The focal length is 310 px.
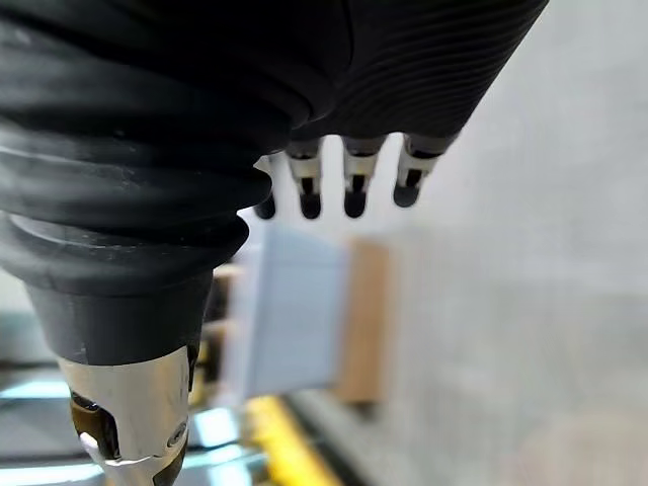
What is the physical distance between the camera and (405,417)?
0.958 metres

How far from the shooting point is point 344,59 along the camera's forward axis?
61 millimetres

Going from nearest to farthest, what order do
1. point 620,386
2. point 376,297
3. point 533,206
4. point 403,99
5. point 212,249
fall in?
point 212,249
point 403,99
point 620,386
point 533,206
point 376,297

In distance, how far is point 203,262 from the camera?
0.062 meters

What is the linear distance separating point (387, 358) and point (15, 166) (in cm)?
99.7

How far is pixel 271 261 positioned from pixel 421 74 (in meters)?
0.707

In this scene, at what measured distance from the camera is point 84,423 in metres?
0.069

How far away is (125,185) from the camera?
0.155 ft

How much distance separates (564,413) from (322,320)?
1.780 ft

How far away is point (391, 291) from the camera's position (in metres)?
0.954

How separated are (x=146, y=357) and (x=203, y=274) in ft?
0.066

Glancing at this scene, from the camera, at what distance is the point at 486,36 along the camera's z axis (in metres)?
0.064

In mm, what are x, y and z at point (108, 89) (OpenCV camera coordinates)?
(-27, -22, 40)

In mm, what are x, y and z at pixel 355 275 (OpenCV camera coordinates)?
(121, 59, 900)

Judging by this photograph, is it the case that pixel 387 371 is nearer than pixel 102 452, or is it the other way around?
pixel 102 452

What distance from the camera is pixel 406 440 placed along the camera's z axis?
36.91 inches

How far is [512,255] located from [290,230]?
53.8cm

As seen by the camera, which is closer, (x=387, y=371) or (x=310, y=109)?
(x=310, y=109)

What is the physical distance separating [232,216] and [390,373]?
3.238ft

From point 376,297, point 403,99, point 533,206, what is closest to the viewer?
point 403,99

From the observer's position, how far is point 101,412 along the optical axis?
67 mm

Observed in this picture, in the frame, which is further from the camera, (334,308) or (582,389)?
(334,308)

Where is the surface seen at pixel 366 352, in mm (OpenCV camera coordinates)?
(154, 291, 919)
